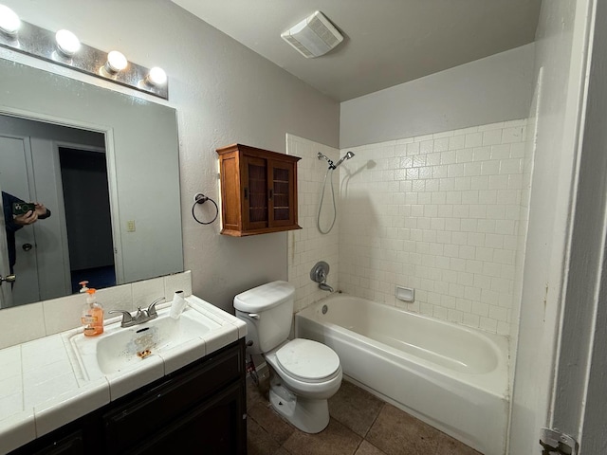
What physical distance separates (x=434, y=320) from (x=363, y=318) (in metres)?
0.65

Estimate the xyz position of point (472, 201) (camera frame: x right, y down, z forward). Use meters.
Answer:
(1.31, -0.20, 1.91)

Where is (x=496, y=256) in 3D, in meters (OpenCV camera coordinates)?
(1.44, 0.22, 1.84)

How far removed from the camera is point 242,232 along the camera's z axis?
1.49m

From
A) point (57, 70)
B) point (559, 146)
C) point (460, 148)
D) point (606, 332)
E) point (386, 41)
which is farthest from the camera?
point (460, 148)

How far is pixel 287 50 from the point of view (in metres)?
1.71

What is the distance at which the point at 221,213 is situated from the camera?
5.26 feet

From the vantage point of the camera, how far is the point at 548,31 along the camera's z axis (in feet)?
3.06

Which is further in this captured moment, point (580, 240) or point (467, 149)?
point (467, 149)

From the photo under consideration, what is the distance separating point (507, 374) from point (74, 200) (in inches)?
97.2

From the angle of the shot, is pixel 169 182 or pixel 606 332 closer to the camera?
pixel 606 332

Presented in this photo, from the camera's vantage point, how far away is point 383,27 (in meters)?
1.50

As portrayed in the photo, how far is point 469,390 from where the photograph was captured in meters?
1.37

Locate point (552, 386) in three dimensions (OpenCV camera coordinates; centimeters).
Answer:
(43, 27, 42)

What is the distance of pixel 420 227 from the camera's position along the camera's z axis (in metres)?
2.15

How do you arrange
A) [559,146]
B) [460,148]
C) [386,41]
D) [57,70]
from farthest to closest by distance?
1. [460,148]
2. [386,41]
3. [57,70]
4. [559,146]

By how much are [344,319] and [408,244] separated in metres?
0.99

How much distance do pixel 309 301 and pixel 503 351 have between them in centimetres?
147

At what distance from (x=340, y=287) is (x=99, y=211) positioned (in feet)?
7.16

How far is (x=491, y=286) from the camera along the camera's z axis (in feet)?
6.13

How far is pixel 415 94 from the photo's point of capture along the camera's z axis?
2094mm

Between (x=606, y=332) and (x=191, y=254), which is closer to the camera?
(x=606, y=332)

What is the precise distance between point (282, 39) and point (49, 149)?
1405 millimetres
